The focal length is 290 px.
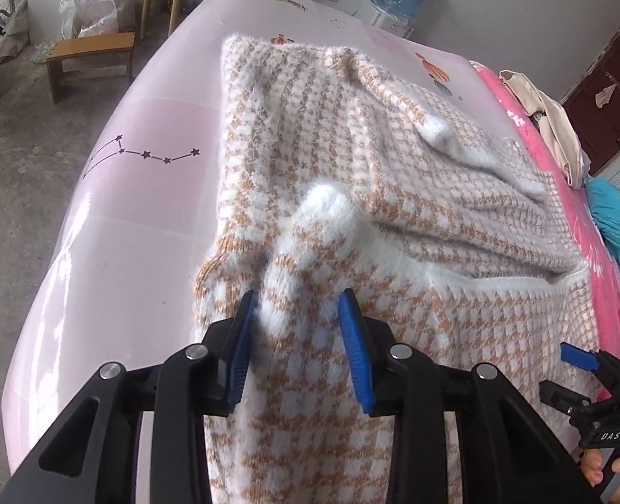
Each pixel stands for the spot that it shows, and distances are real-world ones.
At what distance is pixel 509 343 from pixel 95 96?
112.3 centimetres

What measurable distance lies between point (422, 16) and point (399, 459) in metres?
2.089

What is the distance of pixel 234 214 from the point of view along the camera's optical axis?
0.393 ft

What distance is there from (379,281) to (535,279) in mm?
167

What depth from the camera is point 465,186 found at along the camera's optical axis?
19.8 cm

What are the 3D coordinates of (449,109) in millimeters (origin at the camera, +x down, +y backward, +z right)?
(-142, -248, 144)

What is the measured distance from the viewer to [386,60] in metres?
0.368

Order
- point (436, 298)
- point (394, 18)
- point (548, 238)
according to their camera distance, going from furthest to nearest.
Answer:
point (394, 18), point (548, 238), point (436, 298)

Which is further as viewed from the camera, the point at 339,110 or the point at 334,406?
the point at 339,110

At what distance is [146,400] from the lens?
6.3cm

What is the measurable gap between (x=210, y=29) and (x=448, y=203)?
286 millimetres

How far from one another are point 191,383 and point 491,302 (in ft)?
0.561

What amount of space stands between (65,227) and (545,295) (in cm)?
34.5

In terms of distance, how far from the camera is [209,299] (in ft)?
0.364

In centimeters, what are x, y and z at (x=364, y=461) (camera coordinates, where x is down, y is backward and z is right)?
(9.2, -10.3, 2.4)

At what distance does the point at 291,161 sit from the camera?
0.155 meters

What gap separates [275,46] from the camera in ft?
0.615

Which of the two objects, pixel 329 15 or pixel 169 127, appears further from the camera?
pixel 329 15

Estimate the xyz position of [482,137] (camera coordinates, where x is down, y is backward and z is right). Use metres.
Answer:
(-0.111, -0.242, 0.177)

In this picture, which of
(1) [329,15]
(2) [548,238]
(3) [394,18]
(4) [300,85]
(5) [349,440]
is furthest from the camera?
(3) [394,18]

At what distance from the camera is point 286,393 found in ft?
0.319

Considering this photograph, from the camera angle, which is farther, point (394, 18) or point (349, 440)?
point (394, 18)

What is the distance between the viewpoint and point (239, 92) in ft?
0.499
